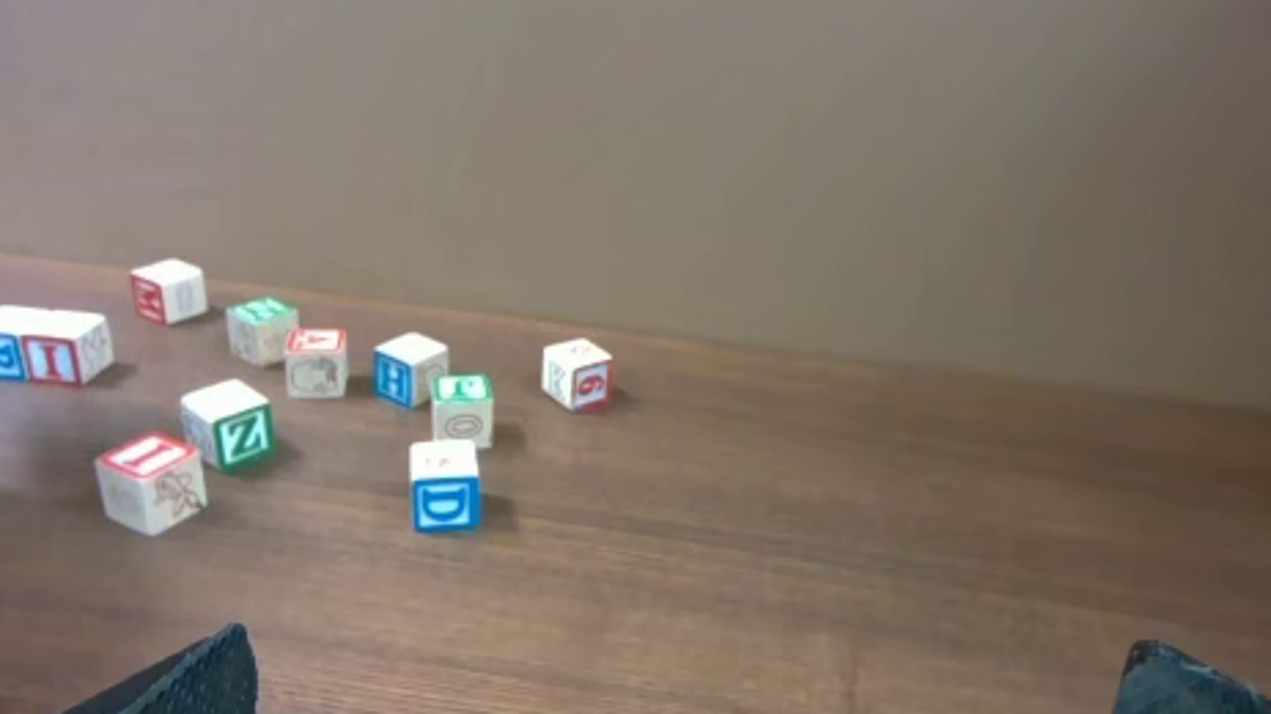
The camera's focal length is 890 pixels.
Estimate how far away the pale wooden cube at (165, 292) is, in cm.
52.6
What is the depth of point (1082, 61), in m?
0.539
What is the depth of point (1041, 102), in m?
0.551
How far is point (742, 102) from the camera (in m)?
0.561
